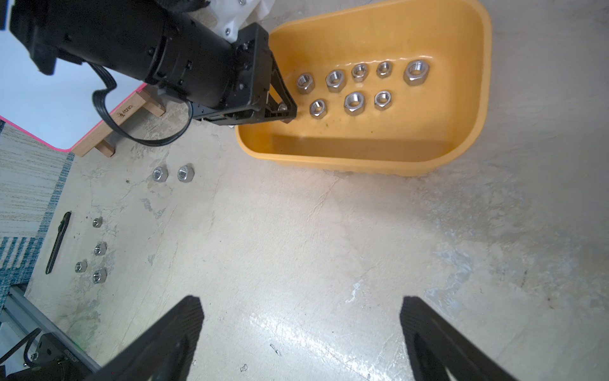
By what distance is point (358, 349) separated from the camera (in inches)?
8.78

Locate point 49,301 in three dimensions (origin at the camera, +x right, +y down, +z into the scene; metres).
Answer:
(-0.526, 0.220, 0.446)

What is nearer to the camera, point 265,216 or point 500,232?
point 500,232

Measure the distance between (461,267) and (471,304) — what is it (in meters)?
0.03

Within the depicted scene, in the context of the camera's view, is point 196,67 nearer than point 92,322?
Yes

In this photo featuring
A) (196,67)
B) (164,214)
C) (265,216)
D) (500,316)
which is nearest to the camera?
(196,67)

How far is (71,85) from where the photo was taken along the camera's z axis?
0.36m

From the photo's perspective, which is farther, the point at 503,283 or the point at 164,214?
the point at 164,214

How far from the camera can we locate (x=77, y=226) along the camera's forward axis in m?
0.47

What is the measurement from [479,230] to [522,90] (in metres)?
0.14

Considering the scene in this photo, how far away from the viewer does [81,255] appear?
43.8 cm

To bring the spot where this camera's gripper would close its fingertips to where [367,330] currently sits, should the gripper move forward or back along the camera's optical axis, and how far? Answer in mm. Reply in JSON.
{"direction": "forward", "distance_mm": 129}

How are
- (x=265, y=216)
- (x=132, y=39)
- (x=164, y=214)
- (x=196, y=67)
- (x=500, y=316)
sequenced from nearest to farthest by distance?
(x=132, y=39) → (x=196, y=67) → (x=500, y=316) → (x=265, y=216) → (x=164, y=214)

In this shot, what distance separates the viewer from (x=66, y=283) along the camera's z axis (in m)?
0.44

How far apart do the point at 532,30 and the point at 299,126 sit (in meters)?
0.26

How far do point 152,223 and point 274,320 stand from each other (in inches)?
10.86

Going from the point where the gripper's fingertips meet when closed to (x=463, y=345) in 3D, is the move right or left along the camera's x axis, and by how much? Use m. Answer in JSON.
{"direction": "right", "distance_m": 0.050}

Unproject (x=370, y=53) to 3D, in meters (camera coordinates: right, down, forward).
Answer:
(0.089, -0.161, 0.273)

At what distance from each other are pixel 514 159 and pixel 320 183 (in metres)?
0.20

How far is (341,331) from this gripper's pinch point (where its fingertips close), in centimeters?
17.2

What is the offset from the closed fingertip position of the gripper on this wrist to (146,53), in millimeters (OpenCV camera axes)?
(-102, -133, 45)

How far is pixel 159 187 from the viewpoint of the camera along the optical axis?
1.285 ft

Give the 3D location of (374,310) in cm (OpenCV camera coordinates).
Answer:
(7.8, 11.9, 22.5)

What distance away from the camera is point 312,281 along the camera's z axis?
0.836 ft

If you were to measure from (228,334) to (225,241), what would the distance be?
4.39 inches

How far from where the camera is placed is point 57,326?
0.42m

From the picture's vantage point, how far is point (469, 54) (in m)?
0.20
